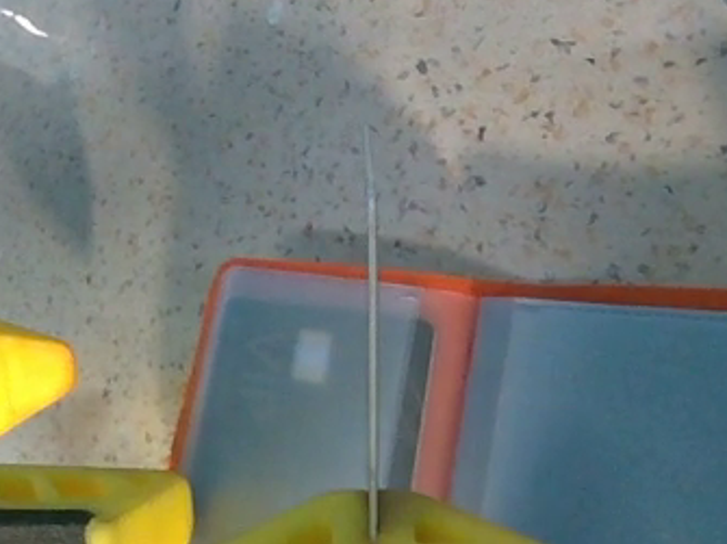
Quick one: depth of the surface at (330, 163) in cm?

22.6 cm

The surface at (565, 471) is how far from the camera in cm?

15.1 cm

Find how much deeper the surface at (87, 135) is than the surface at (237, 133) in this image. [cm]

7.2 cm

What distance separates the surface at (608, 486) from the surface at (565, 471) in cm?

0.8 cm

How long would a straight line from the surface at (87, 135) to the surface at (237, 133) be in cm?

10.1 cm

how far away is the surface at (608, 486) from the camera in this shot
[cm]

14.6 cm

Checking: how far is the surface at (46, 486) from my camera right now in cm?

15.9 cm

